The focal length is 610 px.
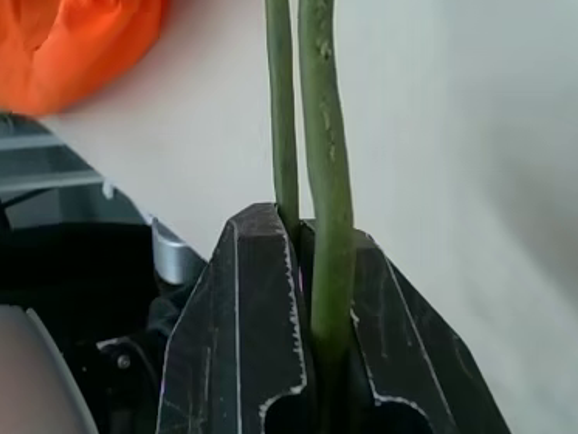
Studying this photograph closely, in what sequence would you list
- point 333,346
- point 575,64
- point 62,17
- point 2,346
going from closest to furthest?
point 333,346
point 575,64
point 62,17
point 2,346

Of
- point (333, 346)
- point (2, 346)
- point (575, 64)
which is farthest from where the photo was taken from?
point (2, 346)

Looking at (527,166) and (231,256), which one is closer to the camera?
(231,256)

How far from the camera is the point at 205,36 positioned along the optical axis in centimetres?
18.9

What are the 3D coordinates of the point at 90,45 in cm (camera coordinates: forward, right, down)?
(20.9, -7.0, -6.0)

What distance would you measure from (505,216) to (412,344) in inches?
2.33

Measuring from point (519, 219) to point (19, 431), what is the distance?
0.23m

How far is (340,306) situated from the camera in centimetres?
6.8

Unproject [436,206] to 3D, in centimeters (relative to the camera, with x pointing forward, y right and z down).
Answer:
(12.9, 3.0, -0.2)

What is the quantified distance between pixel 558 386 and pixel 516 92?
53 millimetres

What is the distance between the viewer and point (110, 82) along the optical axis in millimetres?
251

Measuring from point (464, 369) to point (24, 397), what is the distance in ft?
0.83

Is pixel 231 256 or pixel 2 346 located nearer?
pixel 231 256

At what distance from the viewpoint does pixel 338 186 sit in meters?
0.07

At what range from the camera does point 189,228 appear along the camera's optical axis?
0.21 metres

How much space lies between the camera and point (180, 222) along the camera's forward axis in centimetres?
22.0

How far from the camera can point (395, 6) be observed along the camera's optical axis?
0.426ft

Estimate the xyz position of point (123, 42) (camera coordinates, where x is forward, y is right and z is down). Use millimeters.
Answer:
(210, -58, -62)

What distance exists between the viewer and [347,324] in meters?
0.07

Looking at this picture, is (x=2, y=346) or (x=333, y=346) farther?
(x=2, y=346)

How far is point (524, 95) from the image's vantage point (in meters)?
0.11

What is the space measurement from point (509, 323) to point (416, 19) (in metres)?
0.06

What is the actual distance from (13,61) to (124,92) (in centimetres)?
13.0
